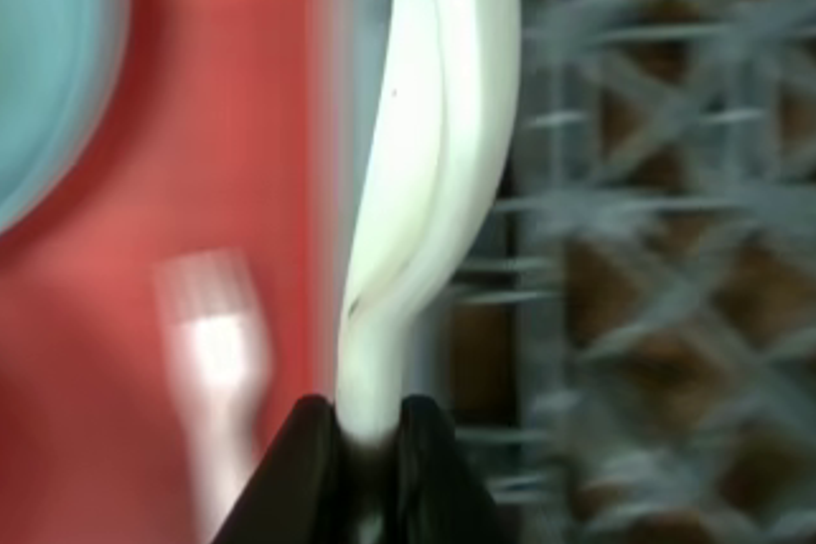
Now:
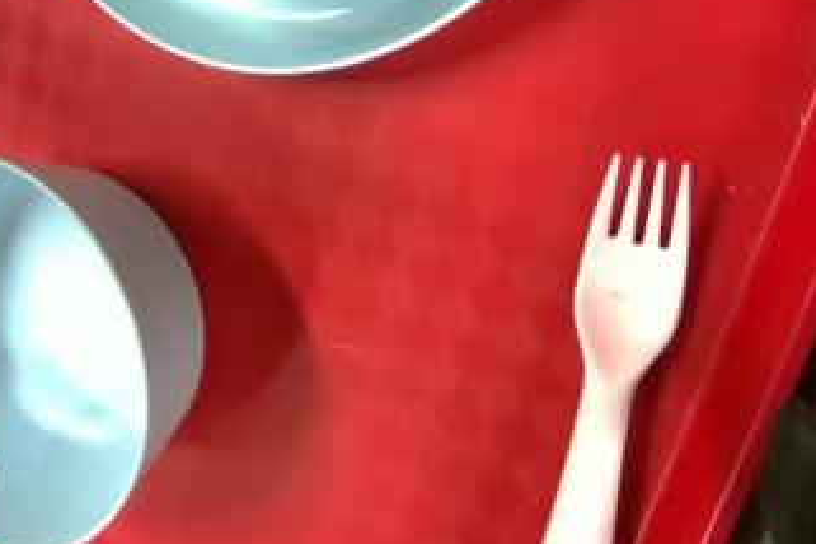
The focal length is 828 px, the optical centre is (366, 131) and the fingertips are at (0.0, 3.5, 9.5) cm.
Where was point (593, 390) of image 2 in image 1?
[209, 435]
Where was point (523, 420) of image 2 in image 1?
[166, 486]
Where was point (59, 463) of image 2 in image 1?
out of view
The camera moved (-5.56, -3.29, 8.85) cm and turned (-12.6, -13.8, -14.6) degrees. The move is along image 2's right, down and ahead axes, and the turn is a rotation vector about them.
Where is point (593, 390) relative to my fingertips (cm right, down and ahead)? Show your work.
Match in image 1: (209, 435)
Lens distortion: small
Corrected for the turn = (209, 435) rotated by (12.6, 13.8, 14.6) degrees = (368, 217)
Disparity in x = 368 - 593 = -225 px
Pixels from centre = 368 - 366 = 2 px
Depth = (focal length * move right - pixels from centre * move ahead) / disparity = (828 * (-5.56) - 2 * 8.85) / (-225) = (-4603.68 - 17.7) / (-225) = -4621.38 / (-225) = 20.5 cm
Right of the camera = (x - centre x) * depth / focal length = (593 - 366) * 20.5 / 828 = 5.6 cm
Down from the camera = (y - centre y) * depth / focal length = (390 - 131) * 20.5 / 828 = 6.4 cm
From the fingertips = (right, down, depth) - fingertips = (5.6, 6.4, 20.5) - (0.0, 3.5, 9.5) = (5.6, 2.9, 11.0) cm
Between the fingers? no
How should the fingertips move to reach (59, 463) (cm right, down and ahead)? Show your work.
Match in image 1: out of view, so can't triangulate
Depth ~ 27.0 cm
Right of the camera = (x - centre x) * depth / focal length = (59 - 366) * 27.0 / 828 = -10.0 cm
Down from the camera = (y - centre y) * depth / focal length = (463 - 131) * 27.0 / 828 = 10.8 cm
From the fingertips = (right, down, depth) - fingertips = (-10.0, 10.8, 27.0) - (0.0, 3.5, 9.5) = (-10.0, 7.3, 17.5) cm
Between the fingers? no
